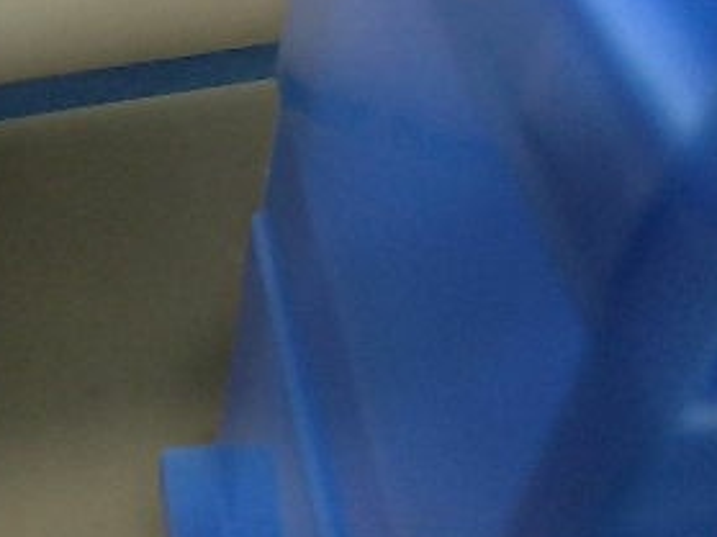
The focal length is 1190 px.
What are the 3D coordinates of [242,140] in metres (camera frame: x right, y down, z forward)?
(-0.033, -0.037, 0.338)

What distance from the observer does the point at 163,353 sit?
34.7 cm

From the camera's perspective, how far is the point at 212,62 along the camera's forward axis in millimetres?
332

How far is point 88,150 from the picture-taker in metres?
0.331

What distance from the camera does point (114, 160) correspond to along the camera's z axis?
0.333m

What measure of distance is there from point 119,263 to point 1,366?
4.6 centimetres

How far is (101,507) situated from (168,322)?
6.0 cm

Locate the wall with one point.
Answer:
(677,235)

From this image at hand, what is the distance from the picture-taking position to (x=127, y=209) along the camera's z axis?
0.336 metres

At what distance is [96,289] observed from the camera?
1.114ft

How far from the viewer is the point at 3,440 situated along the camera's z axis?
1.129 ft

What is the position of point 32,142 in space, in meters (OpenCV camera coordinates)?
(-0.091, -0.035, 0.328)

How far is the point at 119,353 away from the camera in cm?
34.5
